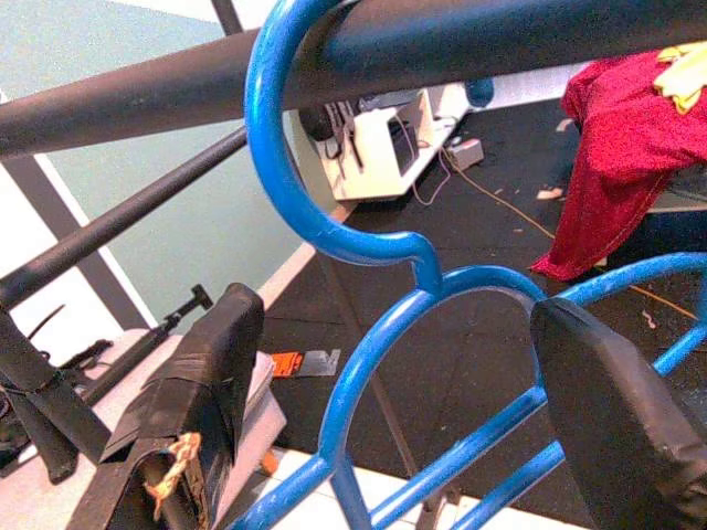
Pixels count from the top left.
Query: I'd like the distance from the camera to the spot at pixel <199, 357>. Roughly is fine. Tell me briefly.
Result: The depth is 76 mm.
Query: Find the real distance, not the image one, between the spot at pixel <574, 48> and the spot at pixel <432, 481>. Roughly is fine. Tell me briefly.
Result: Estimated: 119 mm.
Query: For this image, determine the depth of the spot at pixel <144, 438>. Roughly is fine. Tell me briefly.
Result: Somewhere near 64 mm.
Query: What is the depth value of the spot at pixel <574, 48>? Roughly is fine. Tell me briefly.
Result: Roughly 84 mm from the viewpoint.
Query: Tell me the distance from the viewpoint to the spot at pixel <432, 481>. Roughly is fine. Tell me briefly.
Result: Maybe 134 mm.
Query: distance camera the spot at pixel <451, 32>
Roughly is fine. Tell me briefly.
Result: I'd estimate 84 mm.
